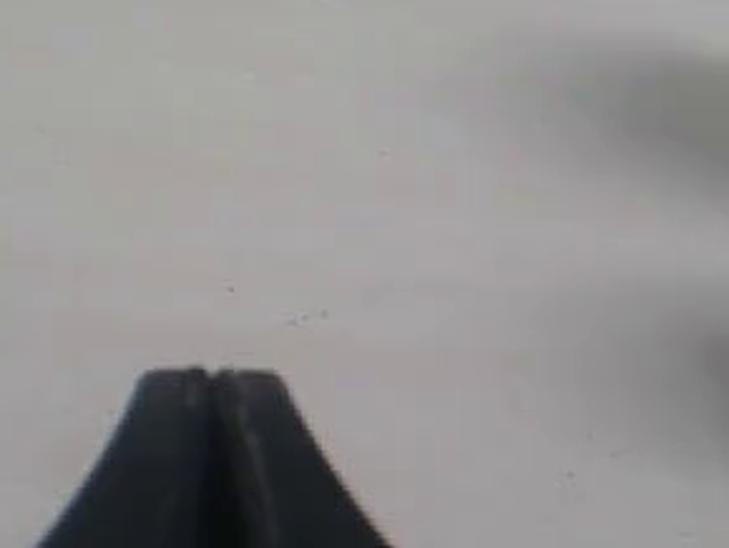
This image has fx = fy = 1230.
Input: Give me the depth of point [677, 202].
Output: 45.5 cm
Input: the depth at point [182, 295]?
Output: 38.8 cm
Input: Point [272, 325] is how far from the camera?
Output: 38.4 cm
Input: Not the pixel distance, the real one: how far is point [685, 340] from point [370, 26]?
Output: 20.0 cm
